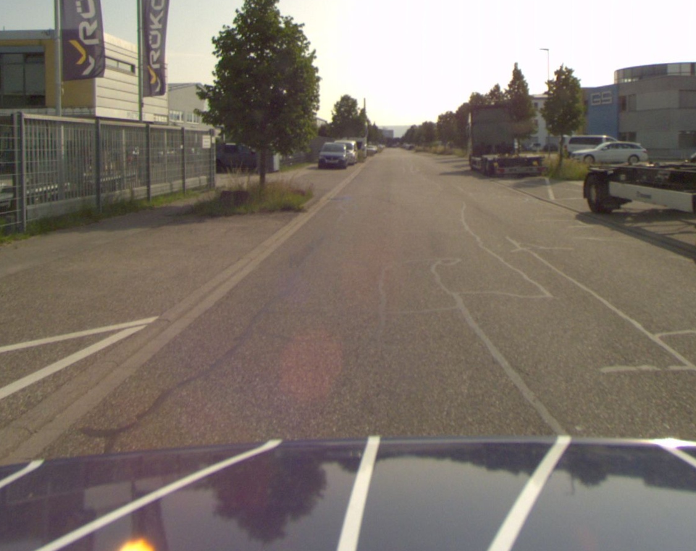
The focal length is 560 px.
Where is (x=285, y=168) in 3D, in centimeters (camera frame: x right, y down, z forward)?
(-362, -617, 3219)

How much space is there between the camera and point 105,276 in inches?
299

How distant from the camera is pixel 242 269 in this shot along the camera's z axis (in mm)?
8276

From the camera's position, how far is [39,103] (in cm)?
3345

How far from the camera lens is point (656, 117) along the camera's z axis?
4452cm

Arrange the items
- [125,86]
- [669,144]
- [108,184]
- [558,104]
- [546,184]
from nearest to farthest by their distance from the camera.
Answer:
1. [108,184]
2. [546,184]
3. [558,104]
4. [125,86]
5. [669,144]

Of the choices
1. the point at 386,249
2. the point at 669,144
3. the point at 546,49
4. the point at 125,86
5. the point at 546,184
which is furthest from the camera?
the point at 669,144

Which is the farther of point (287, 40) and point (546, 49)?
point (546, 49)

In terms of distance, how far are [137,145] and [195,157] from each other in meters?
4.19

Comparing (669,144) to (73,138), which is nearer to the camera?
(73,138)

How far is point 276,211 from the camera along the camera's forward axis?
13.4 metres

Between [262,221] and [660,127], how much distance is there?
143ft

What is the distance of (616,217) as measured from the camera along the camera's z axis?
41.7 feet

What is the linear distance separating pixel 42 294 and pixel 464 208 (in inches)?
417

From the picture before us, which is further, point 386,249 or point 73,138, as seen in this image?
point 73,138

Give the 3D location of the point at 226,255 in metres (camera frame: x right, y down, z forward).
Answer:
(-1.91, -0.35, 9.11)

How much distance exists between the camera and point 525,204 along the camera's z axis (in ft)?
53.7

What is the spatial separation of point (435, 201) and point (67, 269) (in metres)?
10.7

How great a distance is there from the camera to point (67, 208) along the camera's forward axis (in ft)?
36.3

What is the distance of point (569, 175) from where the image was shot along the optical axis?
2321 centimetres

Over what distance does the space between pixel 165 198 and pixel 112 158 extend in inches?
114

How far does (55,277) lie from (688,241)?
32.3 feet

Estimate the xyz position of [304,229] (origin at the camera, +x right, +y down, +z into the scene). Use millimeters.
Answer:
(-921, -1020, 12212)
